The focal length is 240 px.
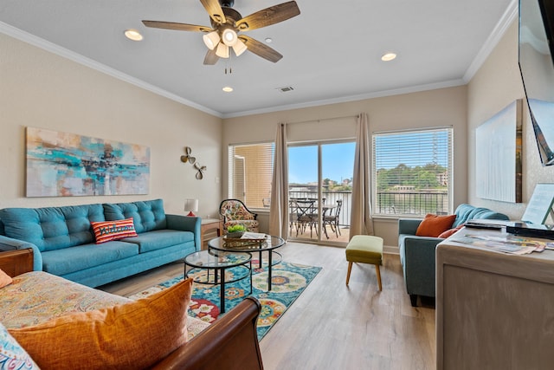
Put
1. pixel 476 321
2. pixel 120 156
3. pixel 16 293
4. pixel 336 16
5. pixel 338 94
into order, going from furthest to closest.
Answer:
pixel 338 94 > pixel 120 156 > pixel 336 16 > pixel 16 293 > pixel 476 321

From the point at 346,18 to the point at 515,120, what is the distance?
1.80m

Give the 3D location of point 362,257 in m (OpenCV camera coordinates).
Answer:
(0.93, 0.80, 2.67)

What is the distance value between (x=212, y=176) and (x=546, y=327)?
5.15 m

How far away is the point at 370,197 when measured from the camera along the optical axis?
4.34m

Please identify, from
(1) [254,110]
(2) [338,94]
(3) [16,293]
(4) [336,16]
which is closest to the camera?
(3) [16,293]

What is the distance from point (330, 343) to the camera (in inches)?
71.5

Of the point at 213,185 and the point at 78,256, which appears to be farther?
the point at 213,185

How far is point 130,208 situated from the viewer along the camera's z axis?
11.3 ft

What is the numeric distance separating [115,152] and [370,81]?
156 inches

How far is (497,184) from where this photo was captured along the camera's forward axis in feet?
8.40

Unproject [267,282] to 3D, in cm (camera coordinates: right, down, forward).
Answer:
(-11, 114, 283)

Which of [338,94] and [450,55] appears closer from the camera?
[450,55]

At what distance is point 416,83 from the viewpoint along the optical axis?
3.87m

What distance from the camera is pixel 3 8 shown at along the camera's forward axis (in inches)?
87.3

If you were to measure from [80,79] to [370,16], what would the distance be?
3.51 meters

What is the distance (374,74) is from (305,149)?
187 centimetres

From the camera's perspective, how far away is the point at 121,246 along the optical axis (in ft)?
9.03

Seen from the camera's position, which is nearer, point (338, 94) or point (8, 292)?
point (8, 292)

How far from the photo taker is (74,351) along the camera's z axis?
1.93ft

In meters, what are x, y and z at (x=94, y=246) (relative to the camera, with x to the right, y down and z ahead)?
(-2.00, 0.68, 2.68)

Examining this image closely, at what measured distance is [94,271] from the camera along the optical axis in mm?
2484

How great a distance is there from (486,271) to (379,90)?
3.92 meters
